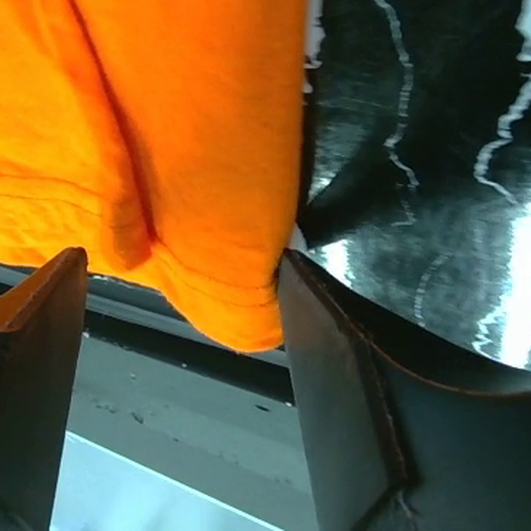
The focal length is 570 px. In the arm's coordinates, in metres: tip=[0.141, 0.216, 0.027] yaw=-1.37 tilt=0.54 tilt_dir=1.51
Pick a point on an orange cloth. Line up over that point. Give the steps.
Orange cloth: at (57, 22)
Where the gripper would land: (188, 252)
Offset right in the picture ≈ -0.037 m
Offset up in the picture ≈ 0.055 m
Picture right, in the arm's axes = (cos(yaw), sin(yaw)) = (cos(-1.37), sin(-1.37)) = (0.199, -0.980)
Picture up, in the arm's axes = (-sin(yaw), cos(yaw)) = (0.980, 0.199)
Move = offset right × picture right + offset up × picture up = -0.037 × (0.199, -0.980) + 0.055 × (0.980, 0.199) = (0.047, 0.047) m
New position = tip + move = (0.141, 0.216) + (0.047, 0.047) = (0.188, 0.263) m
Distance to move = √(0.047² + 0.047²) = 0.066 m
Lined up already (within 0.02 m)? 0.066 ≥ 0.02, so no
